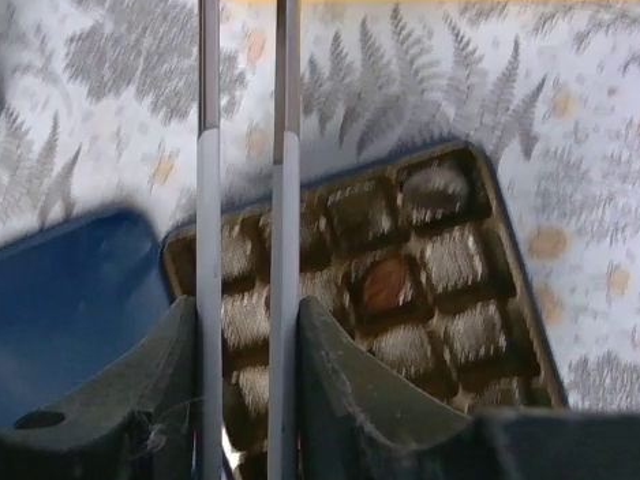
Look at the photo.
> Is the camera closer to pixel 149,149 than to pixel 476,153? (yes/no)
no
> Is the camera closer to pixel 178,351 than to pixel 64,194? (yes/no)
yes
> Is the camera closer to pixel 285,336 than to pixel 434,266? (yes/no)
yes
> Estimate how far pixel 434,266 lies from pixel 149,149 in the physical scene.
18.8 centimetres
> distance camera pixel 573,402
37.1 centimetres
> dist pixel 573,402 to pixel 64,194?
34.1 centimetres
